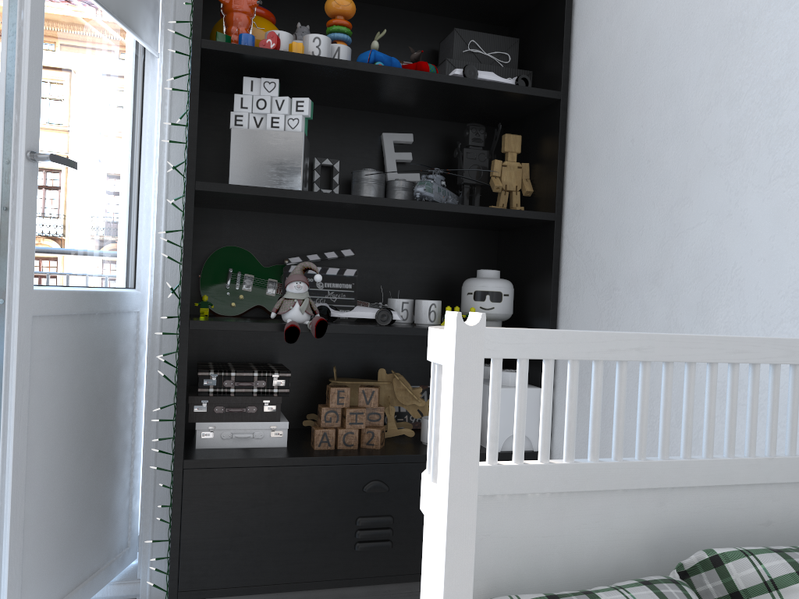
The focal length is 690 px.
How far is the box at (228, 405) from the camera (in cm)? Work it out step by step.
Edges: (187, 407), (281, 407)
True size ≈ 23.2 cm
Size in the image = 281 − 187 = 94 px
Distance = focal length × true size / size in the image = 690 × 23.2 / 94 = 170.3 cm
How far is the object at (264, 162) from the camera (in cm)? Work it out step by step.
Edges: (229, 158), (308, 158)
True size ≈ 18.7 cm
Size in the image = 308 − 229 = 79 px
Distance = focal length × true size / size in the image = 690 × 18.7 / 79 = 163.3 cm
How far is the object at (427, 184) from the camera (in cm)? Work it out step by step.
Edges: (386, 181), (480, 189)
True size ≈ 24.5 cm
Size in the image = √((480 − 386)² + (189 − 181)²) = 94 px
Distance = focal length × true size / size in the image = 690 × 24.5 / 94 = 179.8 cm
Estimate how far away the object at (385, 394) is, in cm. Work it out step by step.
Edges: (306, 418), (414, 433)
True size ≈ 29.2 cm
Size in the image = √((414 − 306)² + (433 − 418)²) = 109 px
Distance = focal length × true size / size in the image = 690 × 29.2 / 109 = 184.8 cm
